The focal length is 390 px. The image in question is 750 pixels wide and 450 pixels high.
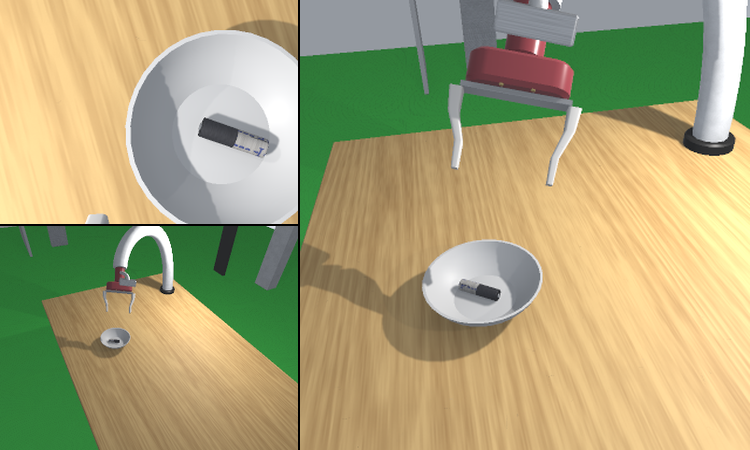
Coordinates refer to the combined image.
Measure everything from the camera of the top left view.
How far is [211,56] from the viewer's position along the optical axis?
278 millimetres

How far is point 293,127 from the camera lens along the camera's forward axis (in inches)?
10.90

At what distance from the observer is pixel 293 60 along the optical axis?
26.1cm

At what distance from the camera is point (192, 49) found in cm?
26.9

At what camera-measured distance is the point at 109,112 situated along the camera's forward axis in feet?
0.95

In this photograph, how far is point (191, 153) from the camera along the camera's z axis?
0.28m

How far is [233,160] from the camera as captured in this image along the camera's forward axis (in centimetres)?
28.4

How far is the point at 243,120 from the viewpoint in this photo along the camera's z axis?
288 mm

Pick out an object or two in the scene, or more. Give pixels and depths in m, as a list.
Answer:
- bowl (238, 99): 0.290 m
- battery (233, 137): 0.272 m
